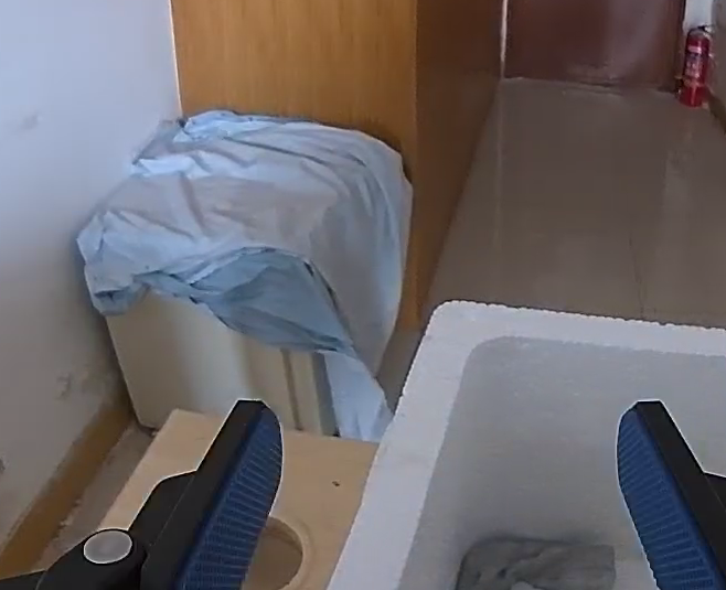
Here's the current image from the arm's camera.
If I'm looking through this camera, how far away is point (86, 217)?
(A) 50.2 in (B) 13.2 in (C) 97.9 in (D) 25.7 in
A
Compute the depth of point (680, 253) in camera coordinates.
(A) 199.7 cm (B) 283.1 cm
A
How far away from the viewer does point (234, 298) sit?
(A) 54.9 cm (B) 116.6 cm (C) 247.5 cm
B
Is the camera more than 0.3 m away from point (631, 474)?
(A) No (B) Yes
A
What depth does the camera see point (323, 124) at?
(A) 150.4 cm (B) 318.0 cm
A
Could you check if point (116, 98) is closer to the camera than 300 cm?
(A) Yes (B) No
A
